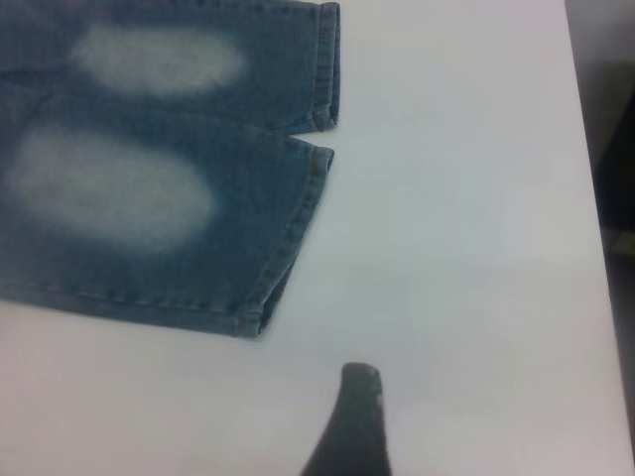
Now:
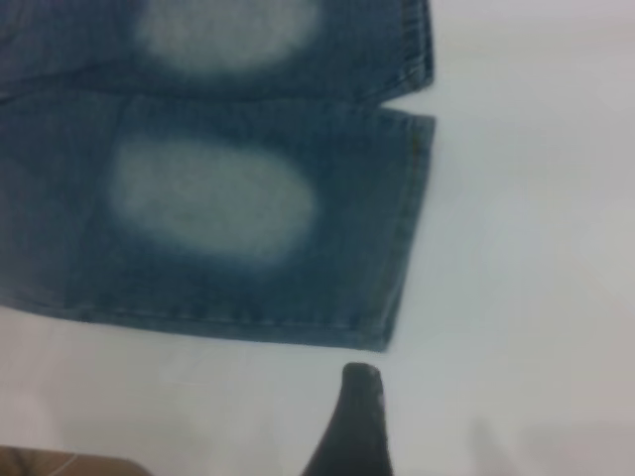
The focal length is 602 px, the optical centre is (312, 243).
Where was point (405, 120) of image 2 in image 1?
[308, 147]
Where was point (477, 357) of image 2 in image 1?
[348, 350]
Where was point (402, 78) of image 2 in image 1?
[309, 118]
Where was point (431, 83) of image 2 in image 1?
[334, 127]
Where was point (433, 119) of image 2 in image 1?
[332, 150]
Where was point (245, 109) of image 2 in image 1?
[162, 119]
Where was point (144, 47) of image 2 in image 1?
[76, 63]
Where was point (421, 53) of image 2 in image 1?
[328, 102]
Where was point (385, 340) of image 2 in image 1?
[261, 326]
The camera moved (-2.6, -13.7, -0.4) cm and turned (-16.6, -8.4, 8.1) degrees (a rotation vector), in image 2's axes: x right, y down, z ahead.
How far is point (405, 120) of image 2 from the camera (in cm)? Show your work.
Same point in image 1: (308, 147)
Lens distortion: small
With the camera's turn undone = (308, 147) rotated by (16.6, 8.4, -8.1) degrees = (373, -53)
Parallax in y = -53 − 120 = -173 px
Pixels from centre = -53 − 243 = -296 px
Depth = (focal length × move down − pixels from centre × move ahead) / parallax = (602 × (-13.7) − (-296) × (-0.4)) / (-173) = (-8247.4 − 118.4) / (-173) = -8365.8 / (-173) = 48.4 cm
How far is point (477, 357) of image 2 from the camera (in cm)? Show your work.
Same point in image 1: (348, 350)
Lens distortion: small
With the camera's turn undone = (348, 350) rotated by (16.6, 8.4, -8.1) degrees = (440, 162)
Parallax in y = 162 − 357 = -195 px
Pixels from centre = 162 − 243 = -81 px
Depth = (focal length × move down − pixels from centre × move ahead) / parallax = (602 × (-13.7) − (-81) × (-0.4)) / (-195) = (-8247.4 − 32.4) / (-195) = -8279.8 / (-195) = 42.5 cm
